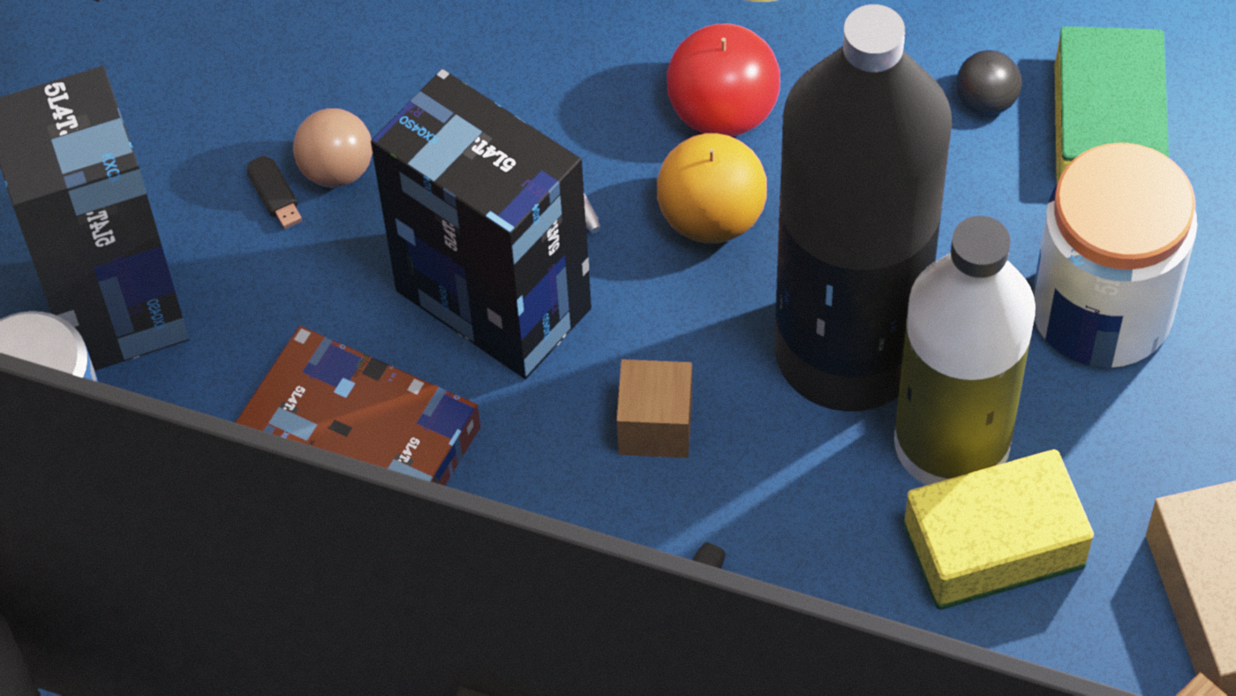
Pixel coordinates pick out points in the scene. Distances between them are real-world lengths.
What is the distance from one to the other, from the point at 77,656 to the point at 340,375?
0.952 feet

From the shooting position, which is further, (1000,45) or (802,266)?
(1000,45)

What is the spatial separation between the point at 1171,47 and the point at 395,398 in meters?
0.539

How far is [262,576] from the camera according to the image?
4.356 ft

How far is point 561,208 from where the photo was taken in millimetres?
1658

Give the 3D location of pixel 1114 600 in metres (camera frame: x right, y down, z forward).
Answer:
(0.277, 0.141, 1.675)

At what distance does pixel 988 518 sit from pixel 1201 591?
122mm

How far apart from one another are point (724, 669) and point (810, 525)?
46.6cm

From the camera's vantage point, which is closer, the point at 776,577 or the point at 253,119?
the point at 776,577

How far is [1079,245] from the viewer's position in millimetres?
1659

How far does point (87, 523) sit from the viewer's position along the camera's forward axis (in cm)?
134.5

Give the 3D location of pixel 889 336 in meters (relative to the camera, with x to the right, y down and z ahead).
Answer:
(0.151, -0.007, 1.674)

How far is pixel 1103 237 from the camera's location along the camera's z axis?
5.427 feet

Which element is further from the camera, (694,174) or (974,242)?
(694,174)

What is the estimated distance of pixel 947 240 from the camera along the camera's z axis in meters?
1.798

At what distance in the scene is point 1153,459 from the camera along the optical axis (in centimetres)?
171.9

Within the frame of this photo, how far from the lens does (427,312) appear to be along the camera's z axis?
1780mm
